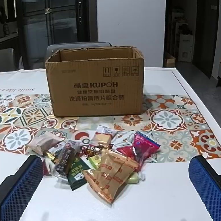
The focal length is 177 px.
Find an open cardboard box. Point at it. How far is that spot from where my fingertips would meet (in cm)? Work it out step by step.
Where the fingertips would meet: at (117, 152), depth ≈ 12.9 cm
Open cardboard box: at (95, 84), depth ≈ 41.3 cm
Ahead = object depth - fingertip depth = 41.3 - 12.9 = 28.4 cm
Right of the fingertips ≈ -5.0 cm
Down from the fingertips ≈ -8.2 cm
Straight-line distance = √(ahead² + right² + down²) = √(28.4² + (-5.0)² + (-8.2)²) = 30.0 cm
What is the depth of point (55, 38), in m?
1.62
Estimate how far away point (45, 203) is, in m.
0.24
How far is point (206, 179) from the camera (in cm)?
8.2
